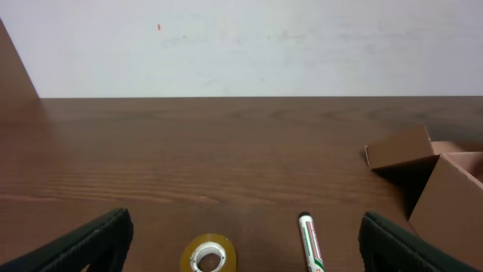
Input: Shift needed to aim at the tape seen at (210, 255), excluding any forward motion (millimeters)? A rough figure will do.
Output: 35 to the left, 154 down
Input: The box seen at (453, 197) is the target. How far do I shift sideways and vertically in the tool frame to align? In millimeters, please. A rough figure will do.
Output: 188 to the right, 72 down
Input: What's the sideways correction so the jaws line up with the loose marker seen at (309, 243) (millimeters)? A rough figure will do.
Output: 69 to the right
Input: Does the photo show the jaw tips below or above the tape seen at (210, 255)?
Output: above
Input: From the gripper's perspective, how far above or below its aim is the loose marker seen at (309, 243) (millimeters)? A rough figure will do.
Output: 139 down
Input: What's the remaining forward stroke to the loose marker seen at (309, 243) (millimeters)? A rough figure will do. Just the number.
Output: 108
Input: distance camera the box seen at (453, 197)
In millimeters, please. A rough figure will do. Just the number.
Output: 217
